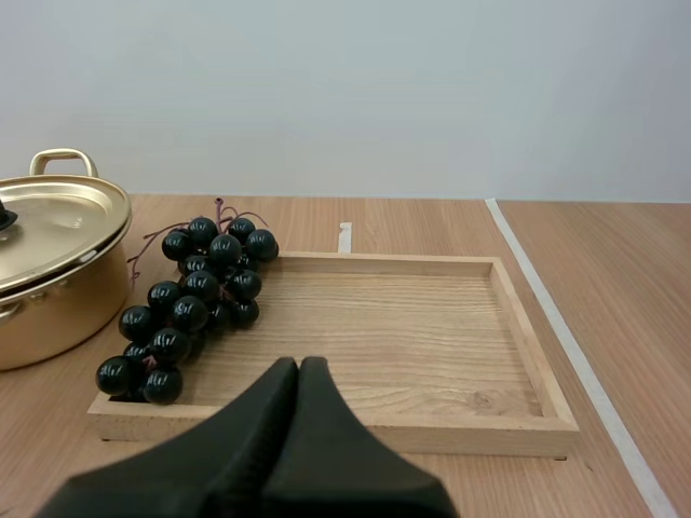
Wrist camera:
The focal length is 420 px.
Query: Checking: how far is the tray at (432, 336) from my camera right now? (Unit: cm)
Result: 29.0 cm from the camera.
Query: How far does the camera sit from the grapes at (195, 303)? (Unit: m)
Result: Maybe 0.238 m.
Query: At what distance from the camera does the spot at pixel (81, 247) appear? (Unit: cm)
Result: Around 25.8 cm.
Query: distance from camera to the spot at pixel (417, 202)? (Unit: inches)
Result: It's roughly 18.5 in from the lens.
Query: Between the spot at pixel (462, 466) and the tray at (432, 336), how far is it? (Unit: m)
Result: Roughly 0.090 m in a straight line.
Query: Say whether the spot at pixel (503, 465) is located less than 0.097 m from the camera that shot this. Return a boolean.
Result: false
